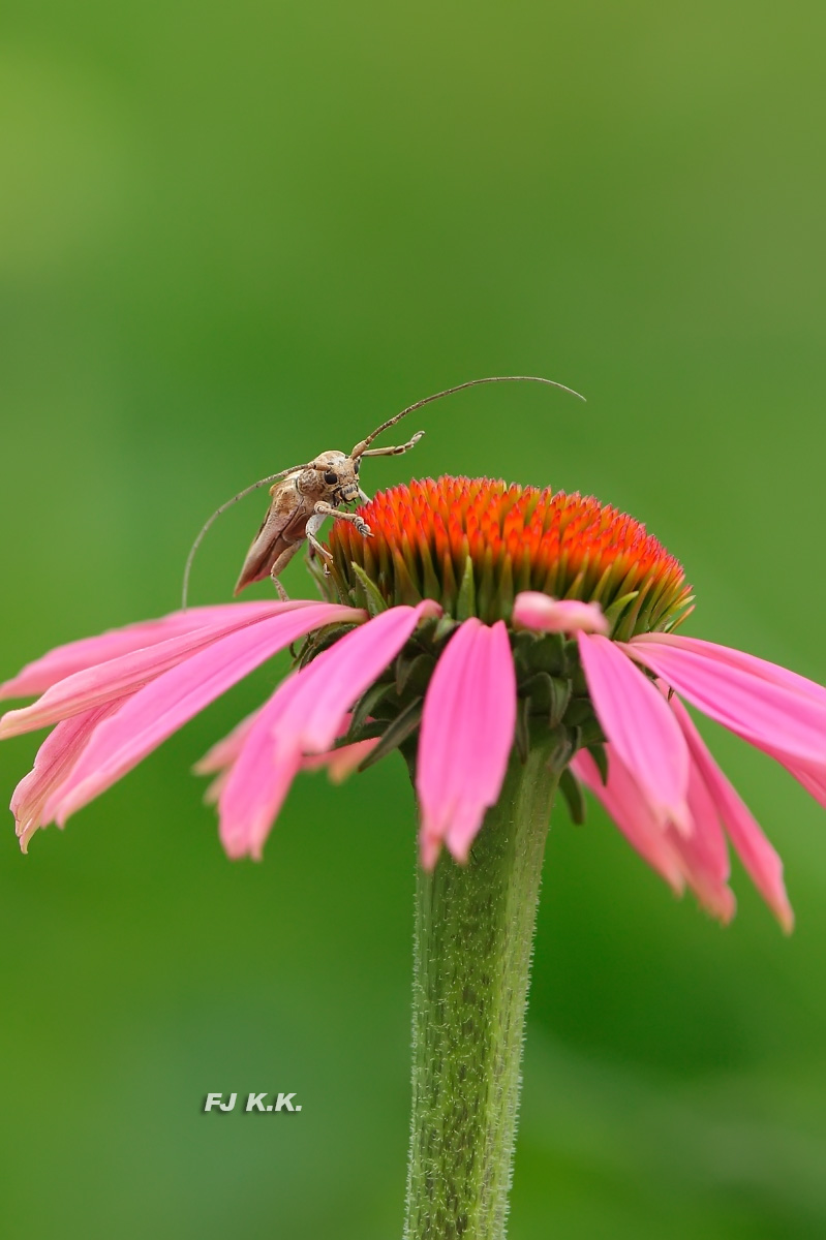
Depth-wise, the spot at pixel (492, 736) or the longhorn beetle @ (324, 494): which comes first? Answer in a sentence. In the comparison between the spot at pixel (492, 736) and the longhorn beetle @ (324, 494), the closer to the camera is the spot at pixel (492, 736).
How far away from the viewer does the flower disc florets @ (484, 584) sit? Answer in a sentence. In this image, the depth of the flower disc florets @ (484, 584) is roughly 147 mm.
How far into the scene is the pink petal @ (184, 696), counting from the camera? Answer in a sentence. The distance between the camera and the pink petal @ (184, 696) comes out to 135 mm.
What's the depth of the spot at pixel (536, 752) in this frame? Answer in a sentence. The distance between the camera and the spot at pixel (536, 752) comes out to 142 mm.
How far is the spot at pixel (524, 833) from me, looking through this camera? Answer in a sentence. The range from the camera to the spot at pixel (524, 833) is 142 mm.
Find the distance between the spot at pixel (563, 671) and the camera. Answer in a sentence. The camera sees the spot at pixel (563, 671) at a depth of 140 mm.
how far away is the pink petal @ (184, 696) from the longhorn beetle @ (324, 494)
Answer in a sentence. Measured point to point, the longhorn beetle @ (324, 494) and the pink petal @ (184, 696) are 38 mm apart.
